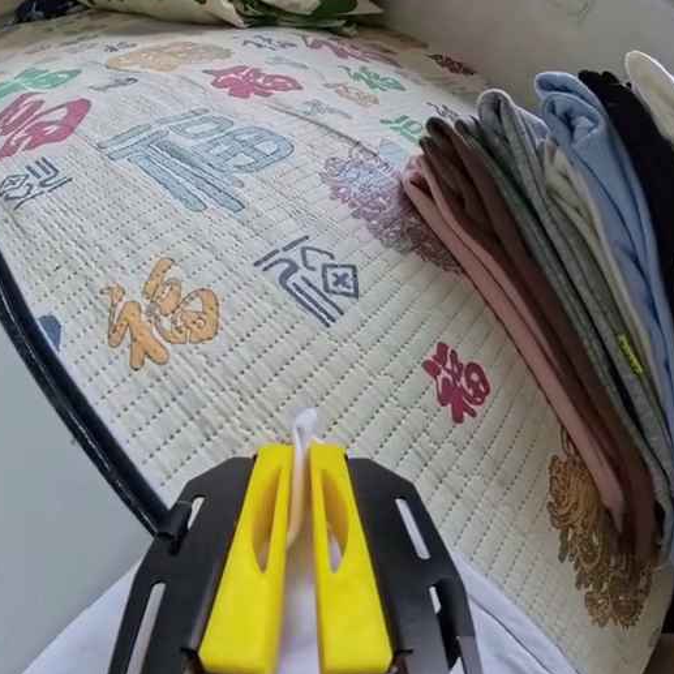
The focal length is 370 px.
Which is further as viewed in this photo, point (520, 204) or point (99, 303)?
point (520, 204)

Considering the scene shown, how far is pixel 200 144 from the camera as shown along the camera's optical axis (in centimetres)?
45.1

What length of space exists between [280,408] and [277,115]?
1.648 feet

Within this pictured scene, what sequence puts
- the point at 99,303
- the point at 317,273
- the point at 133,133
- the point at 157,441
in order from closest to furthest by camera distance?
the point at 157,441 < the point at 99,303 < the point at 317,273 < the point at 133,133

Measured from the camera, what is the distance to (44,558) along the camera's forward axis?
0.487 feet

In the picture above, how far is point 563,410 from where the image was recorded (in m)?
0.362

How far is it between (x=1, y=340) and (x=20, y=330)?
0.057ft

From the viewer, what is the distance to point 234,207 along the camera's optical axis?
0.387m

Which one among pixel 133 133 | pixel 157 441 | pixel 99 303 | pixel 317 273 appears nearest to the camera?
pixel 157 441

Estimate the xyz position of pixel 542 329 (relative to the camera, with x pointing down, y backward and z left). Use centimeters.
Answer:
(-2.0, -38.5, -23.0)

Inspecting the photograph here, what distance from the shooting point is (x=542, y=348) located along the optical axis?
38.3cm

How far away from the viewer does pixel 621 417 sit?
1.063 feet

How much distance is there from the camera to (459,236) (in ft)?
1.432

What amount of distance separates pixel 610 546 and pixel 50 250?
669mm

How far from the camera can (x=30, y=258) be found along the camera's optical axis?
0.927 feet

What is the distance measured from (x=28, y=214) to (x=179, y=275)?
0.212 m

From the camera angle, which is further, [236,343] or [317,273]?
[317,273]

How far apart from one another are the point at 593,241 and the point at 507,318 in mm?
138

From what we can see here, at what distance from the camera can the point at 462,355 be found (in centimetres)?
36.1

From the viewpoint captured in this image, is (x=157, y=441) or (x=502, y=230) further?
(x=502, y=230)

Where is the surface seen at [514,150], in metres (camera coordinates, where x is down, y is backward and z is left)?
(-0.216, -0.370, -0.194)

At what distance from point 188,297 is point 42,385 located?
5.51 inches

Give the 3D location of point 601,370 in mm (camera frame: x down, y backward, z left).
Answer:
(18, -339, -281)
